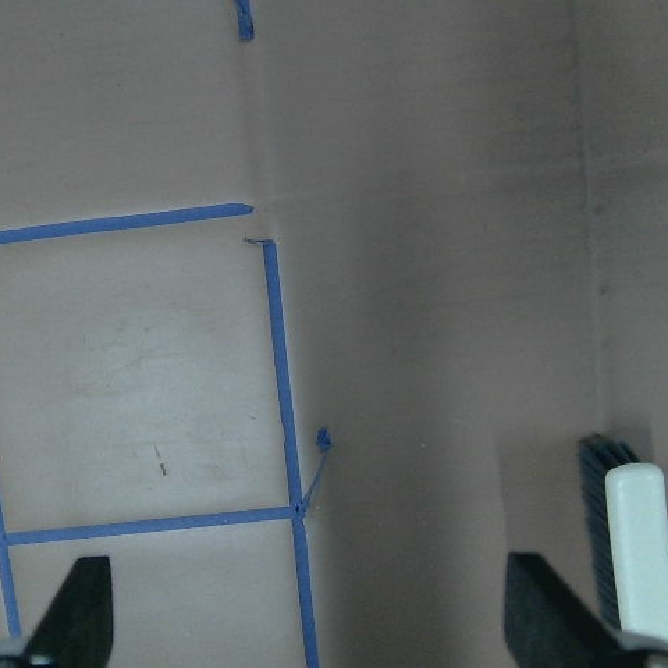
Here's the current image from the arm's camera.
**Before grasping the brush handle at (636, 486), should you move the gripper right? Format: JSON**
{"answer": true}

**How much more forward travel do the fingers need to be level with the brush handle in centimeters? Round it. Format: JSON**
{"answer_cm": 28}

